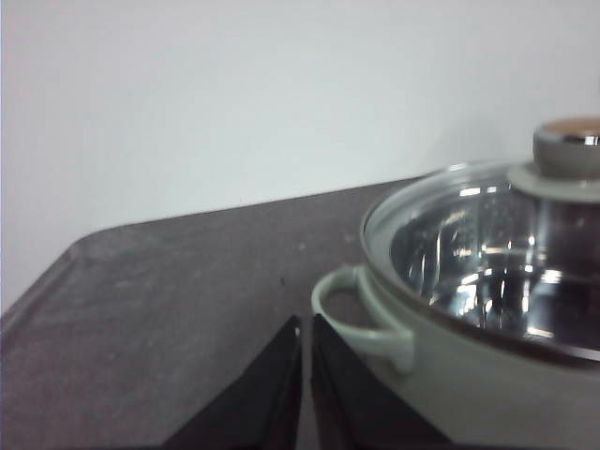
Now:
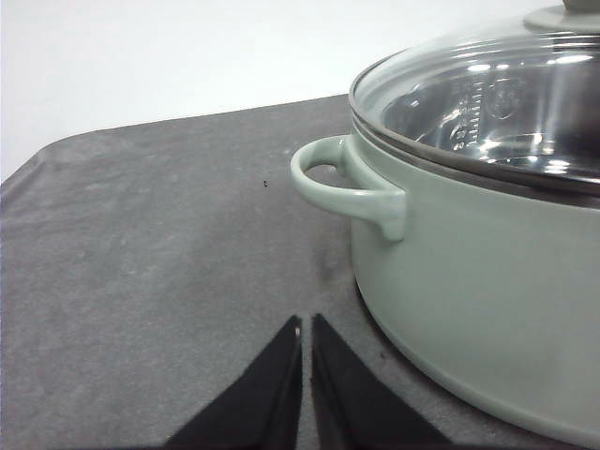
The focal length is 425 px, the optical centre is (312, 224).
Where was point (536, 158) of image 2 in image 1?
[531, 269]
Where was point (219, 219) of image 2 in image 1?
[240, 320]
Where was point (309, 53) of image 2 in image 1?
[322, 154]
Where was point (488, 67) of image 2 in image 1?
[480, 190]
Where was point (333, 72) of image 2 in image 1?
[343, 169]
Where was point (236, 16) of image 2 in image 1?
[256, 124]
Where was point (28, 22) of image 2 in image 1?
[70, 132]
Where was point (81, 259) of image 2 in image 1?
[111, 361]
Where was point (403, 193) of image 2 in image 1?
[410, 334]
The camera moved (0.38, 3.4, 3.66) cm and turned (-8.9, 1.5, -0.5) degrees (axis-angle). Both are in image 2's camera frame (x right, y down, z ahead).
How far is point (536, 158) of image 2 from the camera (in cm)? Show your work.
Same point in image 1: (531, 269)
Lens distortion: small
With the camera's turn undone = (531, 269) rotated by (8.9, -1.5, 0.5) degrees = (516, 204)
Parallax in y = 204 - 158 = 46 px
Pixels from centre = 204 - 224 = -20 px
Depth = (focal length * move down - pixels from centre * move ahead) / parallax = (425 * 3.4 - (-20) * 3.66) / 46 = (1445 - (-73.2)) / 46 = 1518.2 / 46 = 33.0 cm
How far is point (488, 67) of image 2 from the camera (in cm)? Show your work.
Same point in image 1: (480, 190)
Lens distortion: small
With the camera's turn undone = (480, 190) rotated by (8.9, -1.5, 0.5) degrees = (472, 124)
Parallax in y = 124 - 67 = 57 px
Pixels from centre = 124 - 224 = -100 px
Depth = (focal length * move down - pixels from centre * move ahead) / parallax = (425 * 3.4 - (-100) * 3.66) / 57 = (1445 - (-366)) / 57 = 1811 / 57 = 31.8 cm
